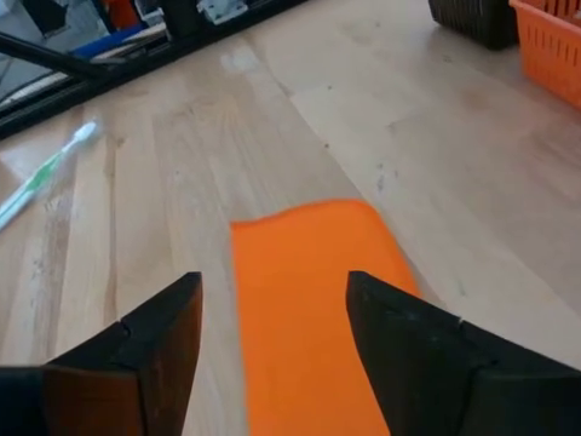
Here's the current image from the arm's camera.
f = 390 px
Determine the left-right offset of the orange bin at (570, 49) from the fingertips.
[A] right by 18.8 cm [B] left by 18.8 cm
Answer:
[A]
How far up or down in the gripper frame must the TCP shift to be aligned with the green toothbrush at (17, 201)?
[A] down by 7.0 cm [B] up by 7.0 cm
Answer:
[A]
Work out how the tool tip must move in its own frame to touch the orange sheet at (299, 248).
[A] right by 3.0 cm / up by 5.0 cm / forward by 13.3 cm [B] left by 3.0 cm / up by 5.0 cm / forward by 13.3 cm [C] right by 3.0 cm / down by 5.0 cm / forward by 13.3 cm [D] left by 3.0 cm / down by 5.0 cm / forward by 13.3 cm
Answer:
[C]
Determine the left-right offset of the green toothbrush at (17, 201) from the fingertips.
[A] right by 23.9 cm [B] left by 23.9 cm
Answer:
[B]
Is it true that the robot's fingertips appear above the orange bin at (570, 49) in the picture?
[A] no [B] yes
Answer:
[A]
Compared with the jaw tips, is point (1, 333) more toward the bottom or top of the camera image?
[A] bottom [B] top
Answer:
[A]
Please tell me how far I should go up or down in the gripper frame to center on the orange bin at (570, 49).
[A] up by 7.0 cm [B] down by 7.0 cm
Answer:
[A]
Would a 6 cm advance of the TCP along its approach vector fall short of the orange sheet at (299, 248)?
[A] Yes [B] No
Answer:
[A]
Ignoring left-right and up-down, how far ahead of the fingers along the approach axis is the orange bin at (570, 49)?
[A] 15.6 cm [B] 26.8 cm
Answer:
[A]
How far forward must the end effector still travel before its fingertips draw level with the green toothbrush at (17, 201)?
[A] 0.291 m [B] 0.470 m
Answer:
[A]
